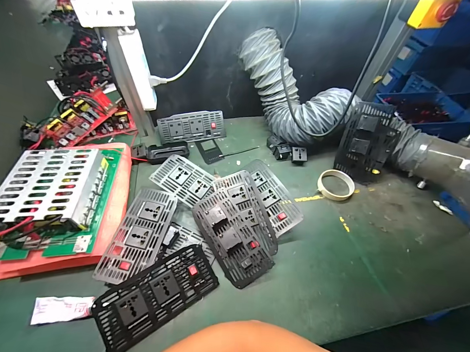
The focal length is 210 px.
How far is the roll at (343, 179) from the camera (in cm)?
52.1
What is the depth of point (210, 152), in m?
0.59
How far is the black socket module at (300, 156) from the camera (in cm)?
56.9
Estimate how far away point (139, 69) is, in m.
0.47
